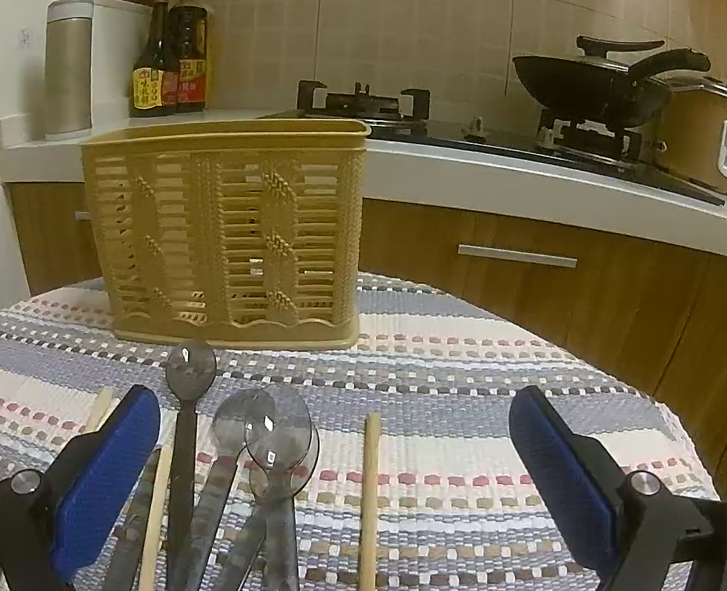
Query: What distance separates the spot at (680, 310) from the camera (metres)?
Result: 0.465 metres
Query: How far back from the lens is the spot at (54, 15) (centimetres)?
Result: 35.9 centimetres
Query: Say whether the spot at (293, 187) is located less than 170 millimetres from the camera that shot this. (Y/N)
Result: N
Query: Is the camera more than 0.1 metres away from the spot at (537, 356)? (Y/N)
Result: Y
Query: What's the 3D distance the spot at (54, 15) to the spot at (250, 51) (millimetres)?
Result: 557 millimetres
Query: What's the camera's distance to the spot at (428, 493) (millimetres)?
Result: 189 millimetres
